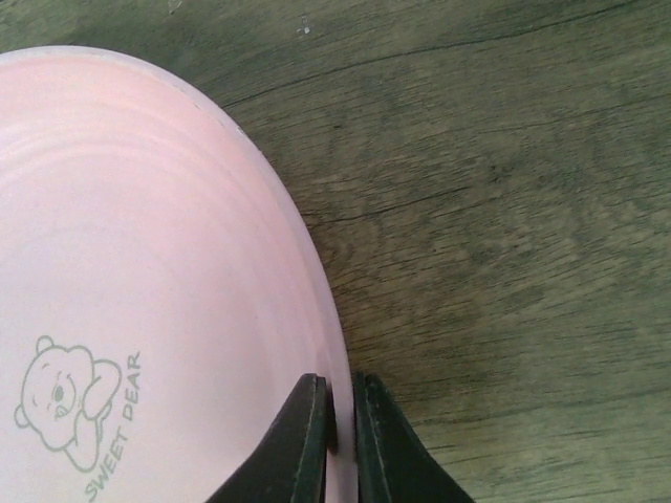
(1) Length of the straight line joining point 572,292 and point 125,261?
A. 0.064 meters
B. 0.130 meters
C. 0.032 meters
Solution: B.
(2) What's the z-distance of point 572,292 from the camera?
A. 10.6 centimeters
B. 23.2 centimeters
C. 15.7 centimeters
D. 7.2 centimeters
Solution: A.
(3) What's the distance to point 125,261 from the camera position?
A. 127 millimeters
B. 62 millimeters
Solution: A.
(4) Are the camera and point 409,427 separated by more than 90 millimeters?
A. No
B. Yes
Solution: A.
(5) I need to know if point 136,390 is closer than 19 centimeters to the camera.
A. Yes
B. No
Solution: A.
